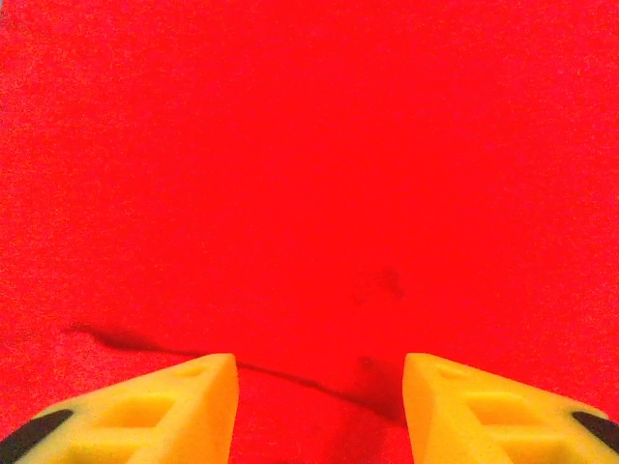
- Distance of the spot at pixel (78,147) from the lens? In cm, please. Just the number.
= 17.5
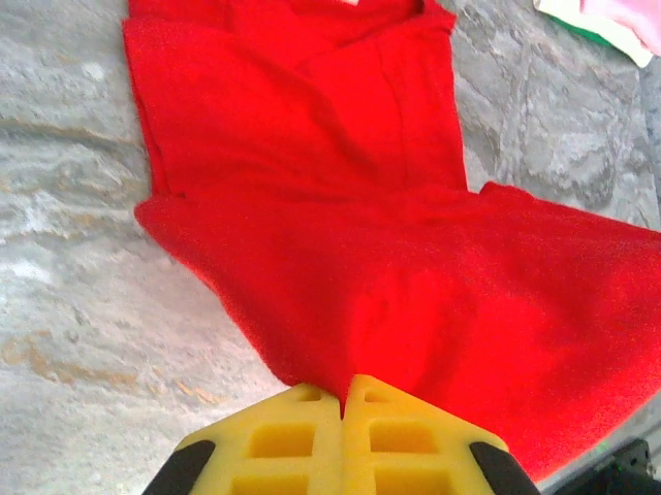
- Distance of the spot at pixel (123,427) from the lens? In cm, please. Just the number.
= 21.5
